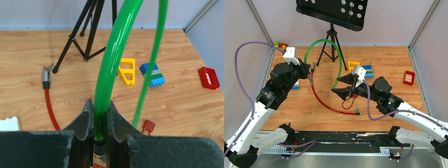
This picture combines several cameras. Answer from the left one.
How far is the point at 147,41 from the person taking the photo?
75.3cm

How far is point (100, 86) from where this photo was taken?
102mm

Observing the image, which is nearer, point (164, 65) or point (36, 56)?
point (36, 56)

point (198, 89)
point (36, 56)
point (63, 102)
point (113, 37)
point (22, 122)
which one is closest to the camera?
point (113, 37)

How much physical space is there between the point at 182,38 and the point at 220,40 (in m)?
0.171

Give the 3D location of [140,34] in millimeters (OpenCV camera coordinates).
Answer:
(138, -245, 760)

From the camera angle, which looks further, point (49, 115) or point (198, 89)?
point (198, 89)

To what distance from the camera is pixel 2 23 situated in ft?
1.775

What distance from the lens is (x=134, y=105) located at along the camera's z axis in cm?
55.8

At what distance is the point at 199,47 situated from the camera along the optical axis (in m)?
0.873

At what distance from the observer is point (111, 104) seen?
13.4 cm

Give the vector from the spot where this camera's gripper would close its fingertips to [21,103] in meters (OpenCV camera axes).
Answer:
(-0.264, 0.040, 0.293)

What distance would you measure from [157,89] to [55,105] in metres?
0.398

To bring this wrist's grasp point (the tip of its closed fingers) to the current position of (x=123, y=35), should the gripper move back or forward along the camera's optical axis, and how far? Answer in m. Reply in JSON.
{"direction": "back", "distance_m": 0.054}

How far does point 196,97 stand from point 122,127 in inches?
26.86

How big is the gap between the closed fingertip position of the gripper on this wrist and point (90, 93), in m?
0.383

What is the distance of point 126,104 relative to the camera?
0.550 metres

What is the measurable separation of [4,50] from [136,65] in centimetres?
50.4

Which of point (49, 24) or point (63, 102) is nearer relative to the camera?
point (63, 102)

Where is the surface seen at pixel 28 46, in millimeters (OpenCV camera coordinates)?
(-309, -141, 542)

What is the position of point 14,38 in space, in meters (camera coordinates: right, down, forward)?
(-0.364, -0.169, 0.538)

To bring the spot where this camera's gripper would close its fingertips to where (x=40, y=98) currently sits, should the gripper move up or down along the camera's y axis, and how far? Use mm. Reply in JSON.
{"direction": "down", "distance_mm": 26}

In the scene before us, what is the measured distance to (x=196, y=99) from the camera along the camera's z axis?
66.3 cm

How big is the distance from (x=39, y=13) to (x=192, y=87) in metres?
0.705

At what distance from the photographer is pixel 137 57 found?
677mm

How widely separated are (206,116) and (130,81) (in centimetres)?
34.6

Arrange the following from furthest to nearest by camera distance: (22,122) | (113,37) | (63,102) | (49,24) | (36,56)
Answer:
(49,24)
(36,56)
(63,102)
(22,122)
(113,37)
